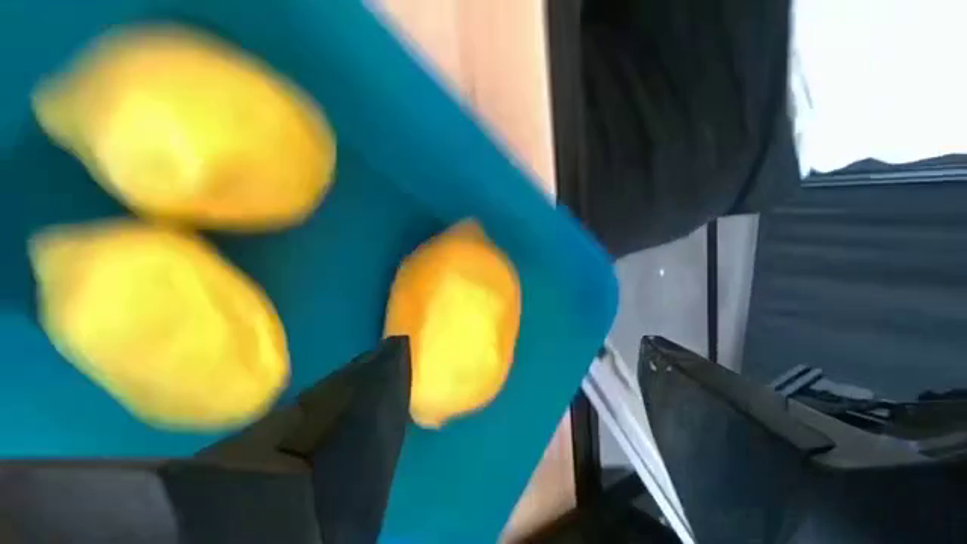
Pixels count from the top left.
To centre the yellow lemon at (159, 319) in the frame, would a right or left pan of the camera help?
left
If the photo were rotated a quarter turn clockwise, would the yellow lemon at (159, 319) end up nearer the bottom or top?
top
